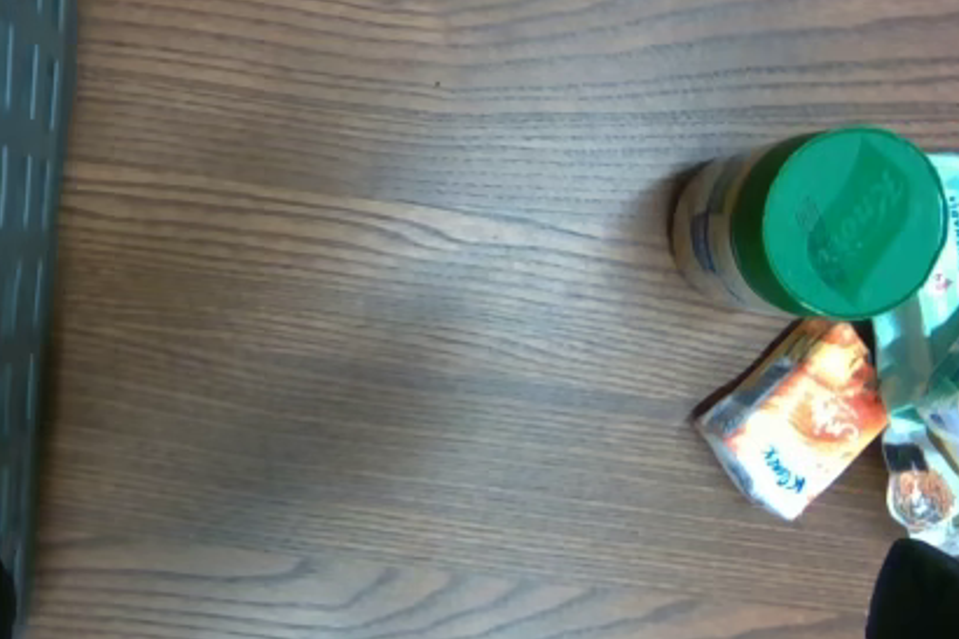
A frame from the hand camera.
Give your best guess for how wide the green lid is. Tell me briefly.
Something like 69 millimetres.
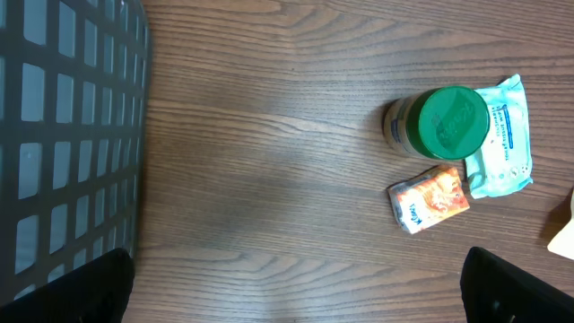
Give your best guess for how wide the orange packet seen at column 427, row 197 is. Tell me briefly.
Something like 53 millimetres.
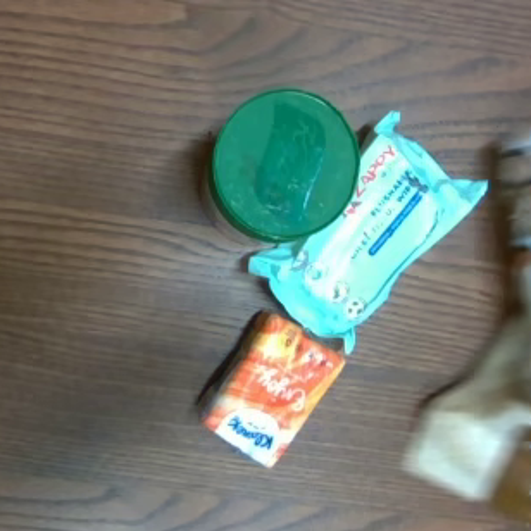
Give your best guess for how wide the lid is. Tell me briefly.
Something like 63 millimetres.
